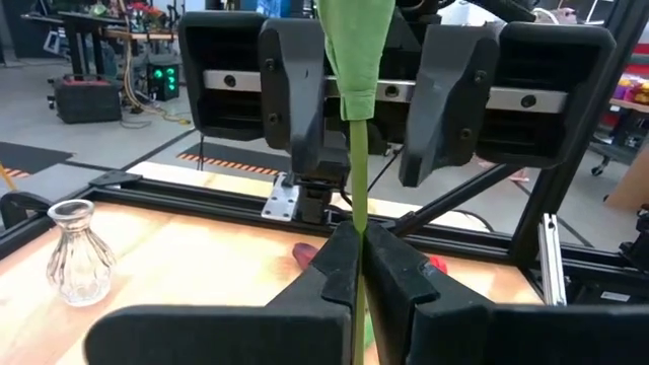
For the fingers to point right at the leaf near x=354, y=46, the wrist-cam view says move up.
